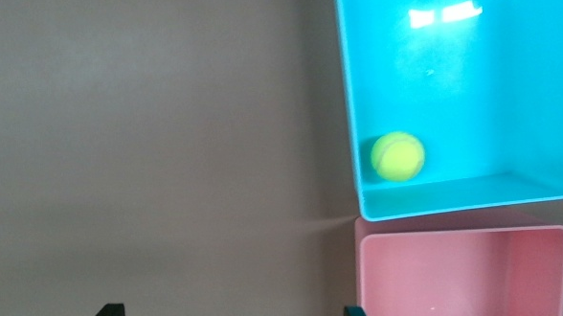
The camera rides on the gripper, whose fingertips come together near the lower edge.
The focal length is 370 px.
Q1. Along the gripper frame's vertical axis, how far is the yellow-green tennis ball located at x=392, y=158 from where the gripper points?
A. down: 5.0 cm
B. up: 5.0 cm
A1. B.

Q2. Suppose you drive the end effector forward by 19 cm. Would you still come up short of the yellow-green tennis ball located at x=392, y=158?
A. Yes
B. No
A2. A.

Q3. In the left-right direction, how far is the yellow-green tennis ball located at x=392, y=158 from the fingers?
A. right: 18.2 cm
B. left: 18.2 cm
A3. A.

